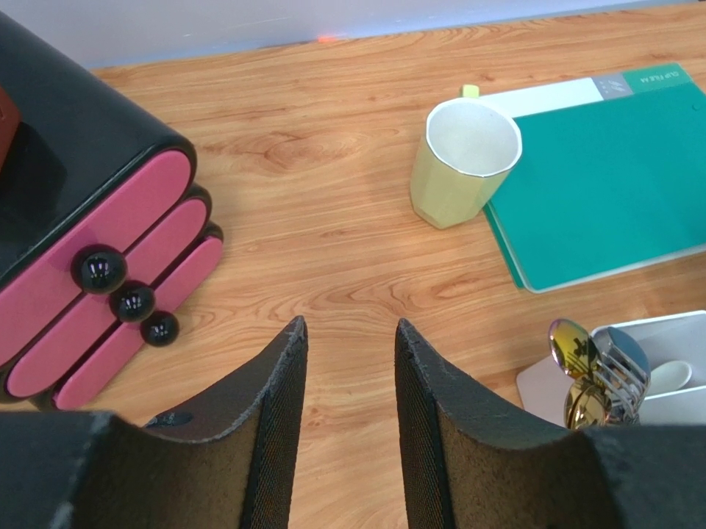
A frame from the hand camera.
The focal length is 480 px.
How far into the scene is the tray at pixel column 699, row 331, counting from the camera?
33.6 cm
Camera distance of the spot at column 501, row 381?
43.3 cm
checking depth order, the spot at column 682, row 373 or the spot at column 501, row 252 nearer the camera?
the spot at column 682, row 373
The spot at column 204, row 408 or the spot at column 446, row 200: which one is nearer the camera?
the spot at column 204, row 408
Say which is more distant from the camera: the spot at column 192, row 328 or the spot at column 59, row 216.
the spot at column 192, row 328
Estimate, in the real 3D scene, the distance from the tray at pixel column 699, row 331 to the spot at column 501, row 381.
15.9 cm
